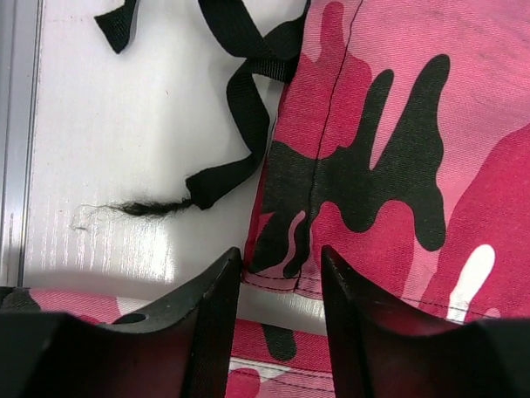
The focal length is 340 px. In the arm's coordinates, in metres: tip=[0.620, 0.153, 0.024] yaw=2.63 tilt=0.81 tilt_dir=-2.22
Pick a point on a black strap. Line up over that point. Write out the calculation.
Black strap: at (273, 54)
Going straight down, the gripper lands at: (277, 253)
Offset right in the picture ≈ -0.002 m
Offset up in the picture ≈ 0.080 m
Picture right, in the arm's axes = (cos(yaw), sin(yaw)) = (cos(2.63), sin(2.63)) = (-0.872, 0.490)
Picture up, in the arm's axes = (-sin(yaw), cos(yaw)) = (-0.490, -0.872)
Move = offset right × picture right + offset up × picture up = -0.002 × (-0.872, 0.490) + 0.080 × (-0.490, -0.872) = (-0.037, -0.071) m
Target = tip + move = (0.620, 0.153) + (-0.037, -0.071) = (0.583, 0.082) m
Distance to move = √((-0.037)² + (-0.071)²) = 0.080 m
Lined up to begin with (within 0.02 m)? 0.080 ≥ 0.02, so no
